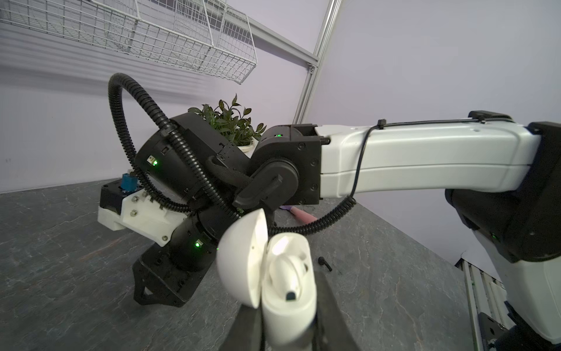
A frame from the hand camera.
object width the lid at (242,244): 1.8 cm
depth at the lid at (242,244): 7.4 cm
